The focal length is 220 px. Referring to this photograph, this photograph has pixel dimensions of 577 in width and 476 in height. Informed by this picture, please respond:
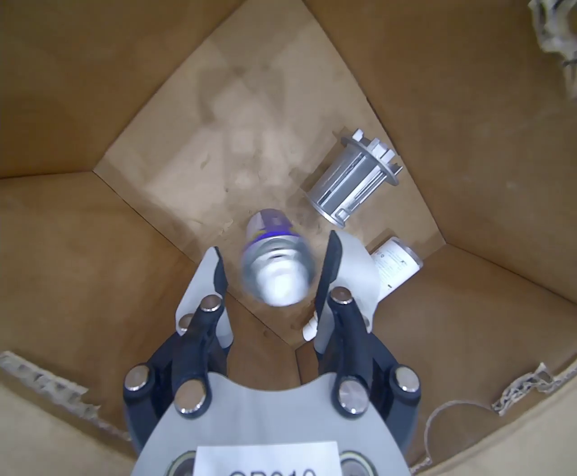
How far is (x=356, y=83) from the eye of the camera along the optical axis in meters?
0.172

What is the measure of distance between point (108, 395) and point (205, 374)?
0.245 feet

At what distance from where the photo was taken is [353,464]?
45 millimetres

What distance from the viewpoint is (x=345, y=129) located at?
0.618ft

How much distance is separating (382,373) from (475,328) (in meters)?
0.157

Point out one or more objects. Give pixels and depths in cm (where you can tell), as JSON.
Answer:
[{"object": "white bottle", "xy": [396, 266], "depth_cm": 20.5}, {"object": "blue band", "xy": [277, 234]}, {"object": "box floor", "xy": [180, 148], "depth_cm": 18.4}]

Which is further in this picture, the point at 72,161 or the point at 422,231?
the point at 422,231

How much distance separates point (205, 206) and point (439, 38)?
19.4cm

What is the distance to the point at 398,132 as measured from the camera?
16.9 centimetres

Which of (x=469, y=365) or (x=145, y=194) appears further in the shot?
(x=145, y=194)

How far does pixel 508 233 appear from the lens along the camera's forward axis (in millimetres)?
135

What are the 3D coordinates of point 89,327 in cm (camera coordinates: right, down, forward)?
(-9.8, 4.7, 10.7)

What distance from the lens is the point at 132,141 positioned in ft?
0.586

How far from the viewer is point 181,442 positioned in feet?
0.153

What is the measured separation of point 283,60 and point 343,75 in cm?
5.0

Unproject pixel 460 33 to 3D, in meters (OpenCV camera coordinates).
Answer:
(0.076, -0.086, 0.080)

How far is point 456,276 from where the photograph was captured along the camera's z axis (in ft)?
0.664

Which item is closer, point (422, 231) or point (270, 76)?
point (270, 76)
